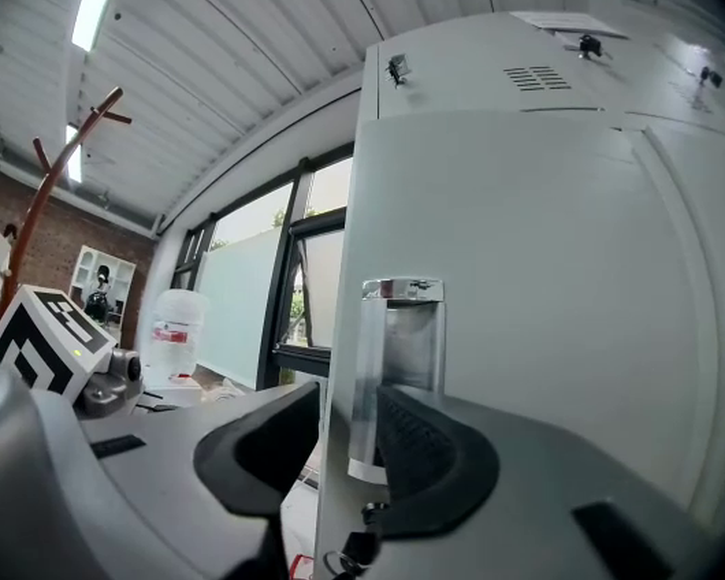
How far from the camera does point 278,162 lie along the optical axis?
1.537 meters

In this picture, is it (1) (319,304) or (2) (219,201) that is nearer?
(1) (319,304)

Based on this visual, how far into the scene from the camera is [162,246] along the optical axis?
2.370m

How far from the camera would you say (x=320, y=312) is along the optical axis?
1243 mm

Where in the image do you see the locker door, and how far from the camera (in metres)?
(523, 277), 0.114 metres

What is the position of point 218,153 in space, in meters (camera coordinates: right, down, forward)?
(-1.524, -1.453, 1.649)

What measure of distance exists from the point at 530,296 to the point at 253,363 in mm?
1556

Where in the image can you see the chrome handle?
[397,344]

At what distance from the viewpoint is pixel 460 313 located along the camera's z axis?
126 millimetres

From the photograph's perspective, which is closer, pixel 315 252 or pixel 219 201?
pixel 315 252

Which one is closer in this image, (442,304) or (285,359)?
(442,304)

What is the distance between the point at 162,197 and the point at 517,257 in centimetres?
396.7

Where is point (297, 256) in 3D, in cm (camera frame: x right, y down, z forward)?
(-43.6, -22.5, 133.2)

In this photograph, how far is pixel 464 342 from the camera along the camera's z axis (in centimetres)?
12.2

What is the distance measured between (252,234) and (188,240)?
197.7 centimetres

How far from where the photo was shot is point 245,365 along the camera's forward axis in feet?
4.381

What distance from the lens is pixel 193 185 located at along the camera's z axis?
1.932 meters

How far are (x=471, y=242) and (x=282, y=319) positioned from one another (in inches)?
48.59

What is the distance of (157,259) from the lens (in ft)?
7.625
